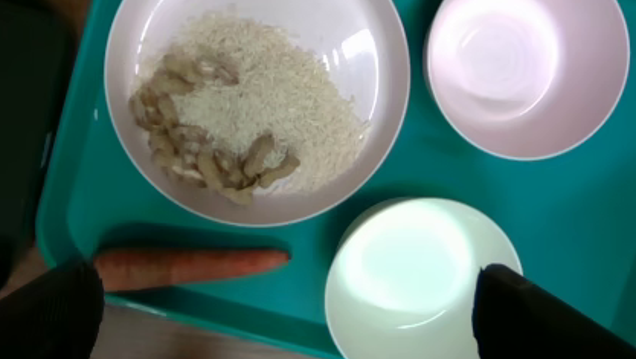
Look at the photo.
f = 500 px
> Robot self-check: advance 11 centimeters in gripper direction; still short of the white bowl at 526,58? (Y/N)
Y
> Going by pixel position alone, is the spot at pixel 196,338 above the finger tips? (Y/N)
N
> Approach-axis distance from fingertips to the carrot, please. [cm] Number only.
15.6
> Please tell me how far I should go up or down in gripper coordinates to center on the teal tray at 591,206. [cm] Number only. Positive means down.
13.8
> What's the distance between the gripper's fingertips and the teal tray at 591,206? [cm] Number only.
32.3
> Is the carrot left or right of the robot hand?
left
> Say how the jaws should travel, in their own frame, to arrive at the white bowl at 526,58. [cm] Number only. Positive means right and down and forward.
(15.6, 4.1, 23.5)
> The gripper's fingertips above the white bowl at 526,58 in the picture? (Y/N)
N
